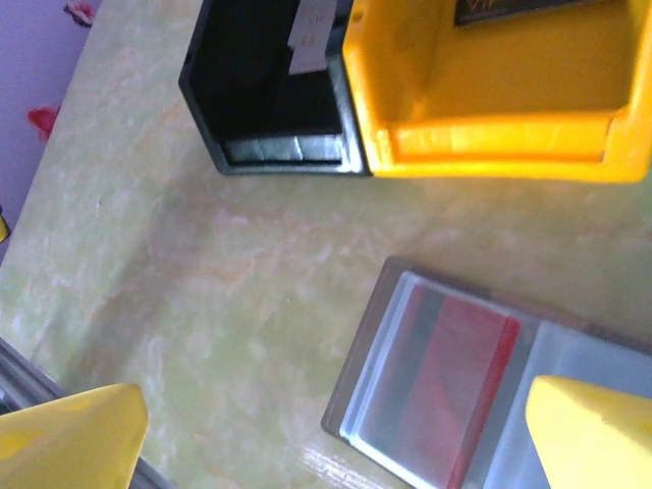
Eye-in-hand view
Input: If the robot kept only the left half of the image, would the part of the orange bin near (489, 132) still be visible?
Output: no
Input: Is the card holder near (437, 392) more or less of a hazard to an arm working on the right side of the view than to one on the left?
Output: more
